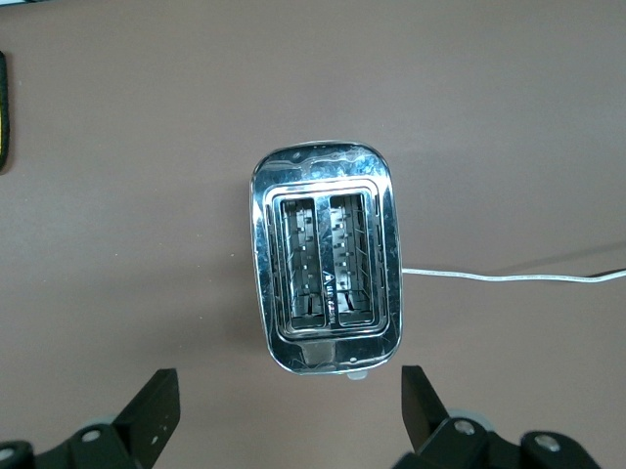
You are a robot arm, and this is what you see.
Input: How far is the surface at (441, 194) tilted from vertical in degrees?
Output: 90
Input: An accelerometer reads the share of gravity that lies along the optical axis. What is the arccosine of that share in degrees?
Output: 4
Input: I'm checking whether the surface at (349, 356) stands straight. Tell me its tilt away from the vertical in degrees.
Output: 88
